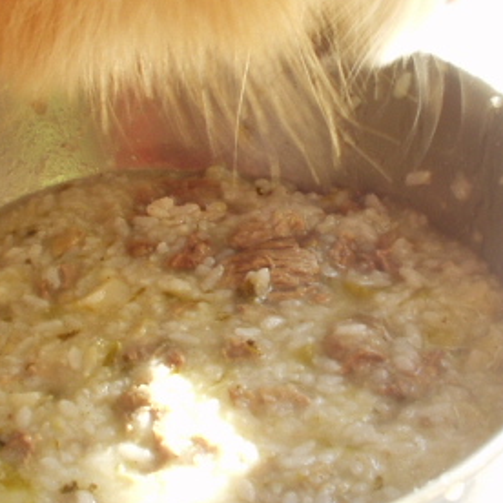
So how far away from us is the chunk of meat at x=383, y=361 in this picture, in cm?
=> ~34.8 cm
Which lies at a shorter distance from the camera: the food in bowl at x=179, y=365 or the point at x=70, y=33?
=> the point at x=70, y=33
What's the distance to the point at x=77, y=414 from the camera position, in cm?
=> ~34.5 cm
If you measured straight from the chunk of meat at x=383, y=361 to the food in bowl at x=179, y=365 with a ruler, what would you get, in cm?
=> ~4.4 cm
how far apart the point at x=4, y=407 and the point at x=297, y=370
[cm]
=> ~6.5 cm
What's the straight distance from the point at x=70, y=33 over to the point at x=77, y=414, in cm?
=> ~10.8 cm
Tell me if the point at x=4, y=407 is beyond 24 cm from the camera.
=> yes
